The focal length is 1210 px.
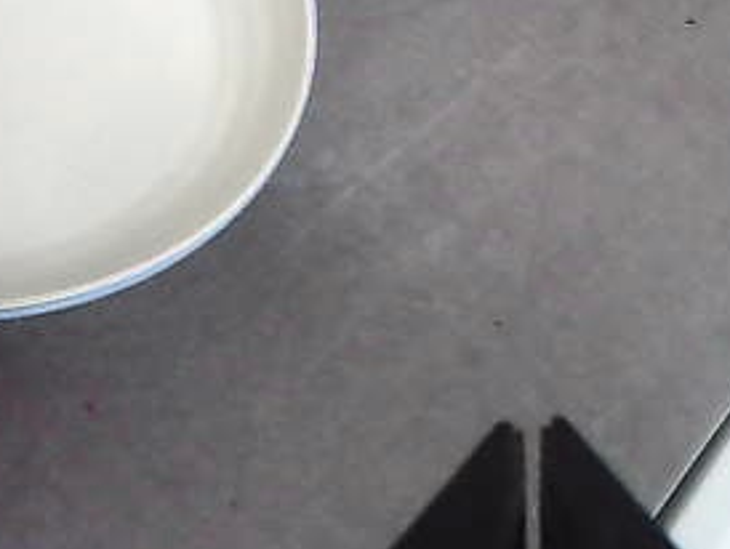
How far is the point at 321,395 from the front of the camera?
369 millimetres

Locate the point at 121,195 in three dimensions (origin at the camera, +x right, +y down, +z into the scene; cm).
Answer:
(-5.8, -1.9, 30.3)

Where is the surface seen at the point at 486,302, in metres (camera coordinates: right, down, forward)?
(0.040, 0.009, 0.398)

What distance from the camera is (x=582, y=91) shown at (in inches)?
17.23

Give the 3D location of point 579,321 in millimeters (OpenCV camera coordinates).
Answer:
(72, 16, 407)

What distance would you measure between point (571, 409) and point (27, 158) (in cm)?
18.8

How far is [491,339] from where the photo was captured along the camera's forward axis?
0.394 meters

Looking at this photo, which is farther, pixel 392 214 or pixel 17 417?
pixel 392 214

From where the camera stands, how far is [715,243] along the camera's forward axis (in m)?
0.437

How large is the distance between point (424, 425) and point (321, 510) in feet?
0.135

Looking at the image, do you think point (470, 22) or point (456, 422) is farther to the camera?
point (470, 22)

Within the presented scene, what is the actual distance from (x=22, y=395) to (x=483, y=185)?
0.522ft

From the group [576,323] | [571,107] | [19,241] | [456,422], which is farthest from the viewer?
[571,107]

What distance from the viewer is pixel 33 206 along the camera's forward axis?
29.9 cm

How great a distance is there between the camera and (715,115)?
457 mm

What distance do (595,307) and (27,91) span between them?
0.648 ft

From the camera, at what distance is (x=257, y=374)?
365 millimetres

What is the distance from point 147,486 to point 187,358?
0.121ft

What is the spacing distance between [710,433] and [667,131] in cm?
11.4

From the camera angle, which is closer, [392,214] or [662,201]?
[392,214]

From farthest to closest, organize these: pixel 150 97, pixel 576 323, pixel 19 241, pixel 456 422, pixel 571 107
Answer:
1. pixel 571 107
2. pixel 576 323
3. pixel 456 422
4. pixel 150 97
5. pixel 19 241

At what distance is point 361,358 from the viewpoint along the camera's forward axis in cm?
37.7

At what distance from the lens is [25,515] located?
333mm
